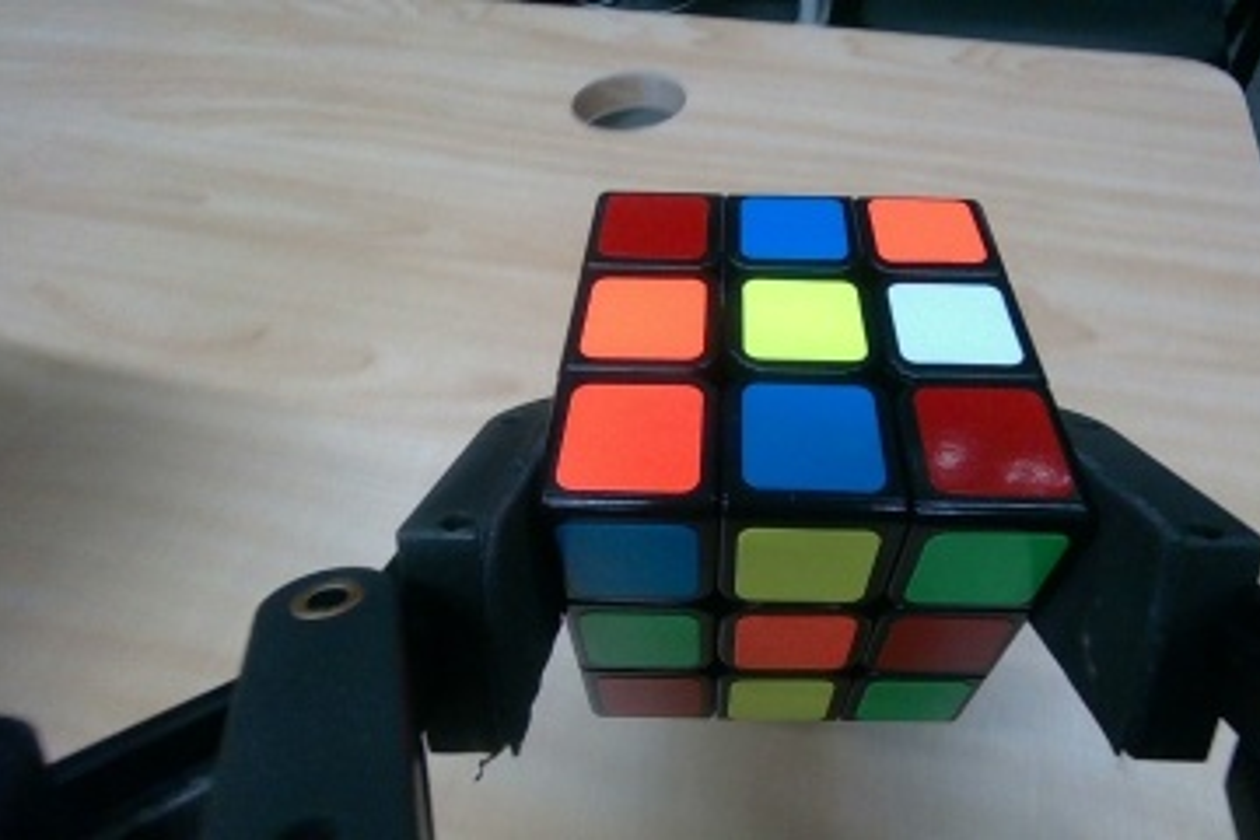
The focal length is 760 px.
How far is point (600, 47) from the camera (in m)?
0.36
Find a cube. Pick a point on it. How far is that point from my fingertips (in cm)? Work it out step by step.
Where the fingertips would meet: at (772, 463), depth ≈ 11.2 cm
Cube: at (796, 435), depth ≈ 7.7 cm
Forward = object depth - fingertip depth = 7.7 - 11.2 = -3.5 cm
Right of the fingertips ≈ 0.0 cm
Down from the fingertips ≈ -0.5 cm
Distance = sqrt(forward^2 + right^2 + down^2) = sqrt((-3.5)^2 + 0.0^2 + (-0.5)^2) = 3.5 cm
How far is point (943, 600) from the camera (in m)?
0.08
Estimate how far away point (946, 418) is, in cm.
7.9
